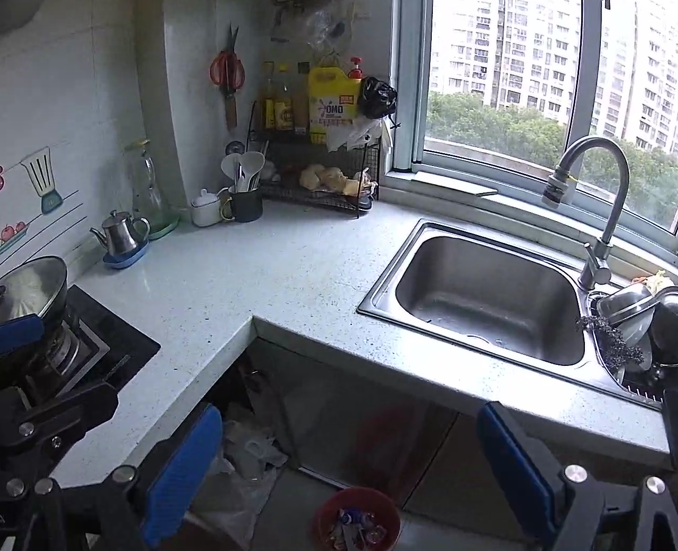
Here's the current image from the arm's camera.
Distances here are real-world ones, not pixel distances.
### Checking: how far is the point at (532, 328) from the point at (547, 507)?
The real-world distance between the point at (532, 328) and the point at (547, 507) is approximately 0.855 meters.

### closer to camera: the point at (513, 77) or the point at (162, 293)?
Between the point at (513, 77) and the point at (162, 293), the one more in the foreground is the point at (162, 293).

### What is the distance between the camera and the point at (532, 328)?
The camera's distance to the point at (532, 328) comes out to 0.758 meters.

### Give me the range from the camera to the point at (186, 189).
In camera coordinates, the point at (186, 189) has a depth of 0.822 meters.

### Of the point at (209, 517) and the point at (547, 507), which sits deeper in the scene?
Of the point at (209, 517) and the point at (547, 507), the one sitting further away is the point at (209, 517).

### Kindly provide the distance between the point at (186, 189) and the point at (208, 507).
The 3D distance between the point at (186, 189) and the point at (208, 507) comes to 0.911 meters.

